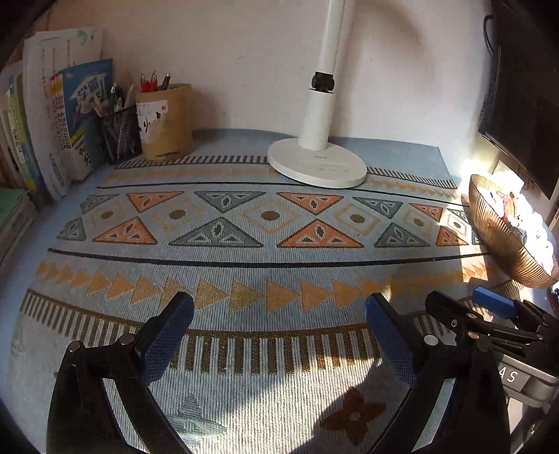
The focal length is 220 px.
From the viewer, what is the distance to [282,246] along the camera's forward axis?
19.0cm

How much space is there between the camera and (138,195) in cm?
22.7

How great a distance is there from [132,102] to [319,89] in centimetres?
31.9

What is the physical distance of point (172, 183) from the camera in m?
0.252

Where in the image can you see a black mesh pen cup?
[121, 134]

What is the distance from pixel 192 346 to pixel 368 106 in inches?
17.85

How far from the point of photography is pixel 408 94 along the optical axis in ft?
1.014

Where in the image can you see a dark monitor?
(524, 105)

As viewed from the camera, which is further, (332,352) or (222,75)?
(222,75)

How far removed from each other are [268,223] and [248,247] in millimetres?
36

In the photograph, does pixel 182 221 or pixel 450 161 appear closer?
pixel 182 221

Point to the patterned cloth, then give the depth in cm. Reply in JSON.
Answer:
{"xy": [266, 244], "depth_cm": 19.0}

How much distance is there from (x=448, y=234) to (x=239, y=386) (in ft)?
1.000

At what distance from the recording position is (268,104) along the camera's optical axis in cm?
33.9

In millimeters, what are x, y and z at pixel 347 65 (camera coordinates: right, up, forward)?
(127, 301, 284)

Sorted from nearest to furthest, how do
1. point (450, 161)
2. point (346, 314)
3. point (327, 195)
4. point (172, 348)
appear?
point (172, 348) < point (346, 314) < point (327, 195) < point (450, 161)

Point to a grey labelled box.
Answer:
(524, 381)

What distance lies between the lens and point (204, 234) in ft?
0.630

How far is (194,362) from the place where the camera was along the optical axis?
4.31 inches

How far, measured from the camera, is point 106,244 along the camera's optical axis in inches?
6.51

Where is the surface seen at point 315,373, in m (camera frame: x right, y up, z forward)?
(0.024, -0.088, 0.112)
